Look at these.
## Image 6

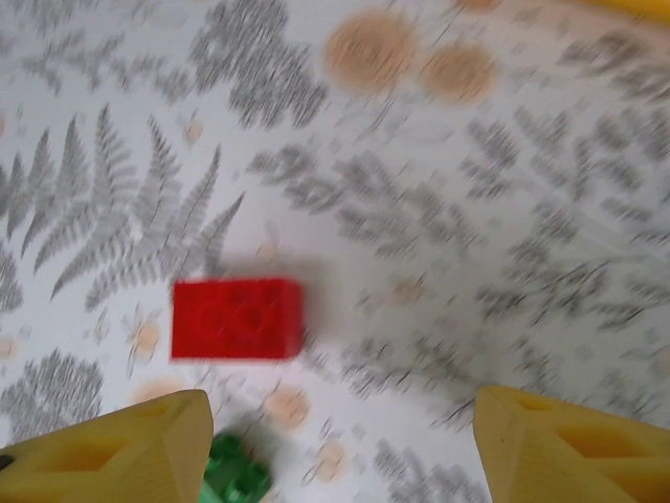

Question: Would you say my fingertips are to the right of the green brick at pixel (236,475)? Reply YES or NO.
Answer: YES

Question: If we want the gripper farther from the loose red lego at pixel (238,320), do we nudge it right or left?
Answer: Right

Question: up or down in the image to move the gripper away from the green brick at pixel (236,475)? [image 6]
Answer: Up

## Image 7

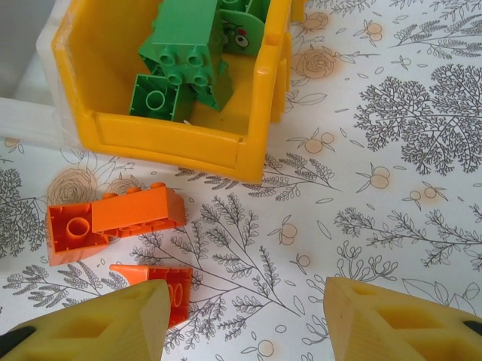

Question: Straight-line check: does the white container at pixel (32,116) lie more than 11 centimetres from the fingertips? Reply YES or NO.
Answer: YES

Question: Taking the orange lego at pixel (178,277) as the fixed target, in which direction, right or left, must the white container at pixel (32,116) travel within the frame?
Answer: Right

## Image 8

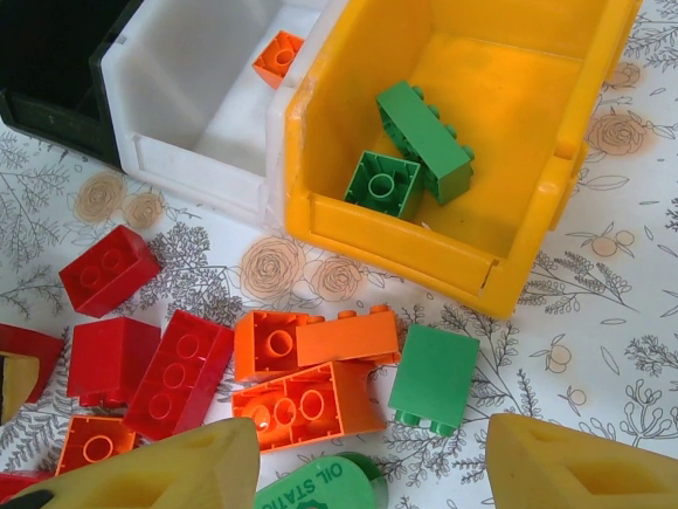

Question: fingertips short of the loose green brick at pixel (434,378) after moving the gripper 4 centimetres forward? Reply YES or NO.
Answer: YES

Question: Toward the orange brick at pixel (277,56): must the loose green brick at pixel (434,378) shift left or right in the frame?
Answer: Left

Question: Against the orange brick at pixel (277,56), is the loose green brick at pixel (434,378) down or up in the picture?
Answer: Down

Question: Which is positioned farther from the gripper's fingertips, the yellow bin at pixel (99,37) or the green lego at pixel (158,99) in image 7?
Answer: The yellow bin

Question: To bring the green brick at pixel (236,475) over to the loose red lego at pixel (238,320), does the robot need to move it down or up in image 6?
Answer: Up

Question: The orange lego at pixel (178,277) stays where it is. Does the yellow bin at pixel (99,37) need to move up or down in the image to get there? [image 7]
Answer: Down

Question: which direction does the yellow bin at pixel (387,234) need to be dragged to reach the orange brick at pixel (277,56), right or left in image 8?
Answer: Left

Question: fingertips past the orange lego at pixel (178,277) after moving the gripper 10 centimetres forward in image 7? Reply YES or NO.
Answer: YES

